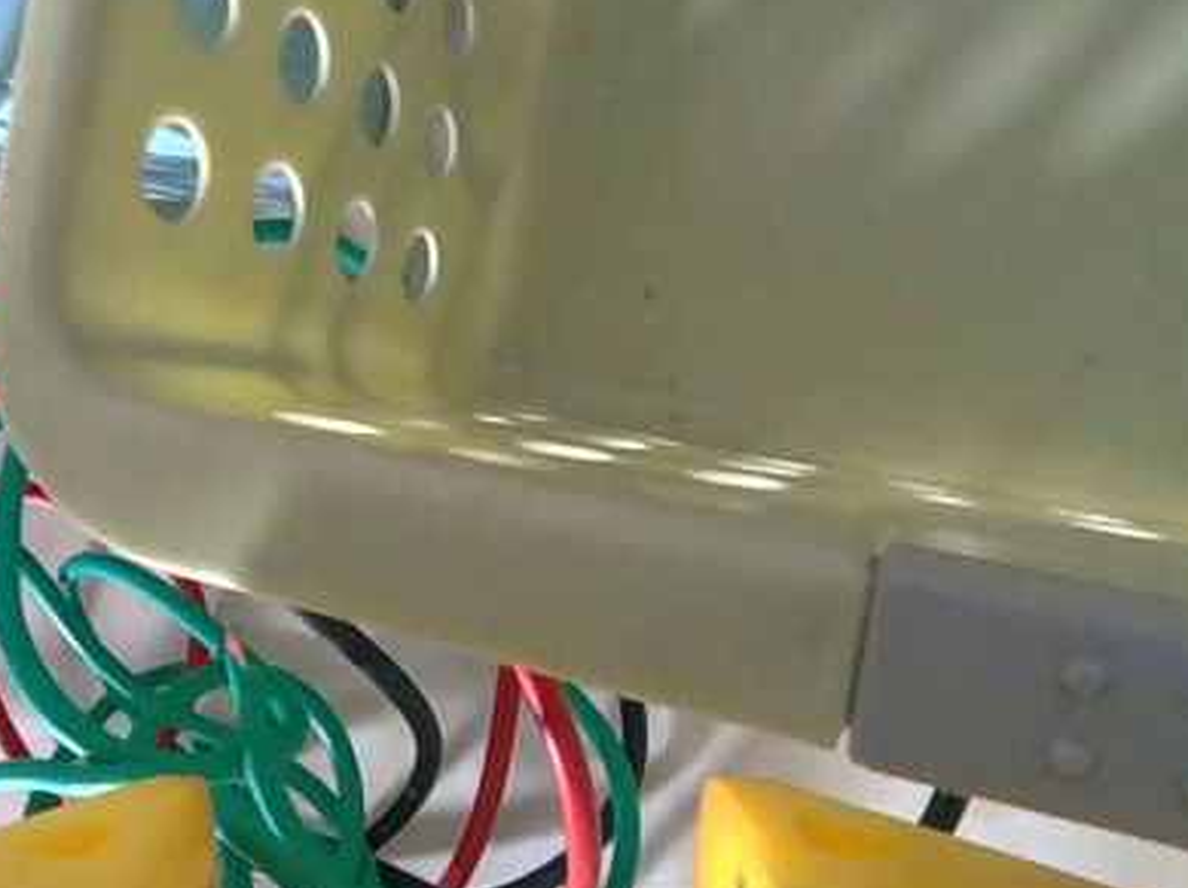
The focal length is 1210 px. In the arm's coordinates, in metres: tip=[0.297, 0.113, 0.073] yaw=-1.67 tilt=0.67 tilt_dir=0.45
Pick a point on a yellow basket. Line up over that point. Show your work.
Yellow basket: pixel (664, 129)
Spot straight below the gripper: (645, 716)
Gap right in the image ~ 0.006 m
Gap up in the image ~ 0.074 m
Image right, in the arm's axes = (cos(yaw), sin(yaw)) = (cos(-1.67), sin(-1.67)) = (-0.099, -0.995)
Image up, in the arm's axes = (-sin(yaw), cos(yaw)) = (0.995, -0.099)
Move = gap right * image right + gap up * image up = 0.006 * (-0.099, -0.995) + 0.074 * (0.995, -0.099) = (0.073, -0.013) m
Goal = tip + move = (0.297, 0.113) + (0.073, -0.013) = (0.370, 0.100) m
Length of the move = sqrt(0.073**2 + (-0.013)**2) = 0.074 m
Already lined up (within 0.02 m)? 0.074 >= 0.02, so no
